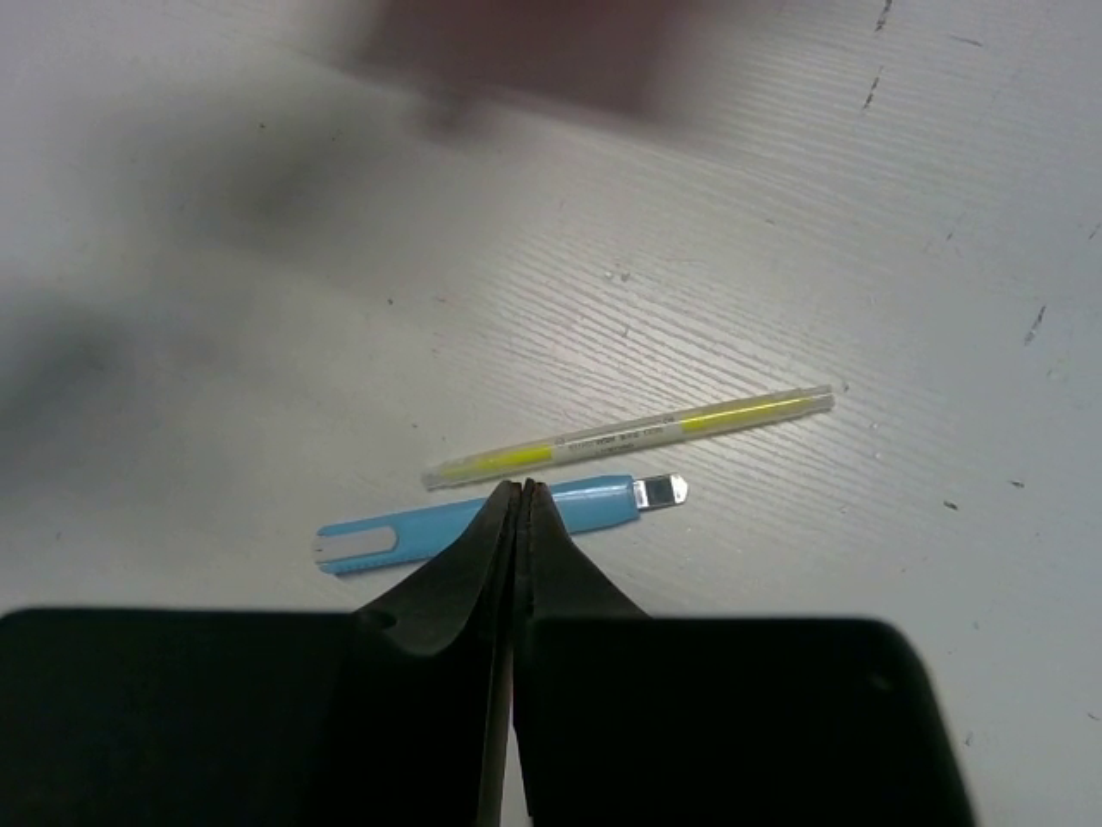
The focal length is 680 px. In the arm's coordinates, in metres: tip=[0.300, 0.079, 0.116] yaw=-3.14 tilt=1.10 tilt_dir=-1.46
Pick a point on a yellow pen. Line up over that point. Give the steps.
Yellow pen: pixel (639, 433)
Spot straight below the gripper: (590, 523)
Error right in the image ≈ 0.018 m
Error up in the image ≈ 0.032 m
Image right, in the arm's axes = (cos(yaw), sin(yaw)) = (cos(-3.14), sin(-3.14)) = (-1.000, -0.002)
Image up, in the arm's axes = (-sin(yaw), cos(yaw)) = (0.002, -1.000)
Move = error right × image right + error up × image up = 0.018 × (-1.000, -0.002) + 0.032 × (0.002, -1.000) = (-0.018, -0.032) m
New position = tip + move = (0.300, 0.079) + (-0.018, -0.032) = (0.282, 0.047) m
Length of the move = √((-0.018)² + (-0.032)²) = 0.037 m
Lined up before the move (within 0.02 m)? 0.037 ≥ 0.02, so no
